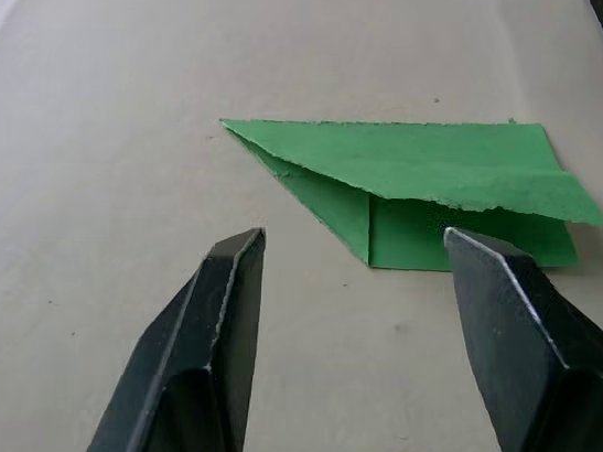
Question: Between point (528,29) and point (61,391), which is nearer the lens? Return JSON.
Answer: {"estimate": "point (61,391)"}

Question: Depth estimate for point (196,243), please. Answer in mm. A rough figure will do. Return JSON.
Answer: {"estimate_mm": 180}

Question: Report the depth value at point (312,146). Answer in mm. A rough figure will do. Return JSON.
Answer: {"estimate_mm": 192}

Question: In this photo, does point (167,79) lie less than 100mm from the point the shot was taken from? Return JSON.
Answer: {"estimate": false}

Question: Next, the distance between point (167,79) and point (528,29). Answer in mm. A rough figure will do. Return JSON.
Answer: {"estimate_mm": 195}

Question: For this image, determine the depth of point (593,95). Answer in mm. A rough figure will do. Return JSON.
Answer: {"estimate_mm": 201}

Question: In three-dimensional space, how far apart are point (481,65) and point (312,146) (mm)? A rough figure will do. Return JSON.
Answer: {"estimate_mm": 102}

